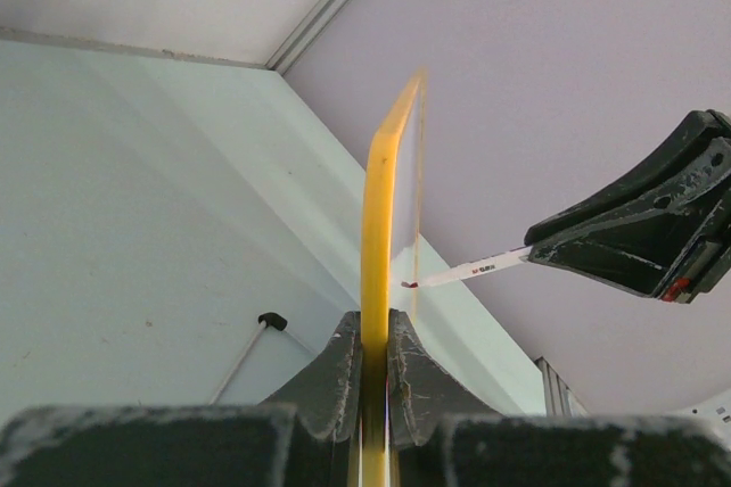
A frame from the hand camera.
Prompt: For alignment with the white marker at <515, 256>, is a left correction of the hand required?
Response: No

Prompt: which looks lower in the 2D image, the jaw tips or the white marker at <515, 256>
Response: The jaw tips

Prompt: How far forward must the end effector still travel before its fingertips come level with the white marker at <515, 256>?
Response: 0.127 meters

